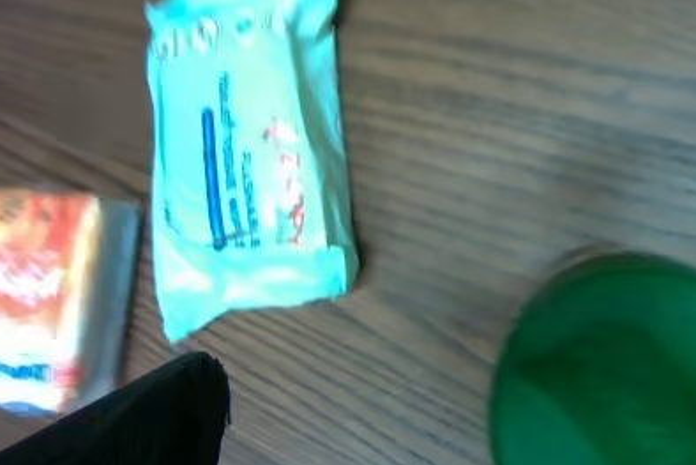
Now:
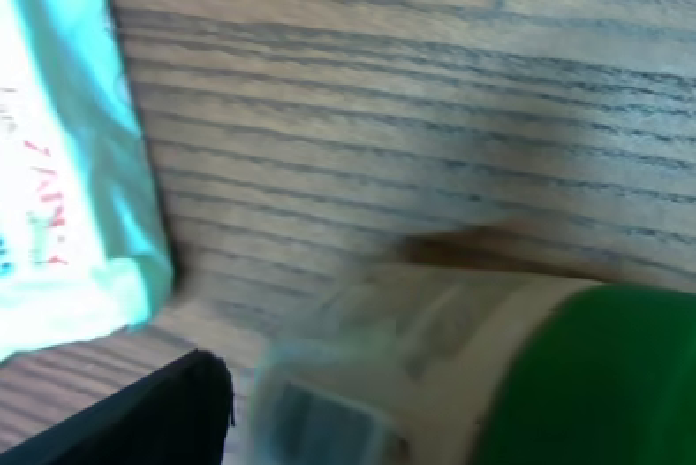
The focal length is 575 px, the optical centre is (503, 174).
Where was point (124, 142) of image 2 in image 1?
[337, 162]
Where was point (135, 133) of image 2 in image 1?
[342, 157]
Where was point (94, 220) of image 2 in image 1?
[322, 215]
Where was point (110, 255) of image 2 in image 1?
[329, 242]
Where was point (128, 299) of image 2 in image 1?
[333, 278]
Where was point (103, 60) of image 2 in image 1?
[329, 102]
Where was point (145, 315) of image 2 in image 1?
[342, 291]
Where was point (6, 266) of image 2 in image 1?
[256, 241]
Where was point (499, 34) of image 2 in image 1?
[620, 115]
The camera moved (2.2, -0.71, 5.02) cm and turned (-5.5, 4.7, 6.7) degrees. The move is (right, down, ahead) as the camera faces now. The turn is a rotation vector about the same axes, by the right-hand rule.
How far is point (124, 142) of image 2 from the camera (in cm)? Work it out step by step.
Same point in image 1: (337, 162)
Lens distortion: small
Without the rotation = (337, 162) rotated by (5.5, -4.7, -6.7) degrees = (280, 128)
Shift in x = 280 - 124 = 156 px
Pixels from centre = 280 - 503 = -223 px
Depth = (focal length · move right - pixels from centre · move ahead) / shift = (575 · 2.2 - (-223) · 5.02) / 156 = (1265 - (-1119.46)) / 156 = 2384.46 / 156 = 15.3 cm
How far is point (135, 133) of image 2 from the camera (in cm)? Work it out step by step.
Same point in image 1: (342, 157)
Lens distortion: small
Without the rotation = (342, 157) rotated by (5.5, -4.7, -6.7) degrees = (285, 123)
Shift in x = 285 - 135 = 150 px
Pixels from centre = 285 - 503 = -218 px
Depth = (focal length · move right - pixels from centre · move ahead) / shift = (575 · 2.2 - (-218) · 5.02) / 150 = (1265 - (-1094.36)) / 150 = 2359.36 / 150 = 15.7 cm
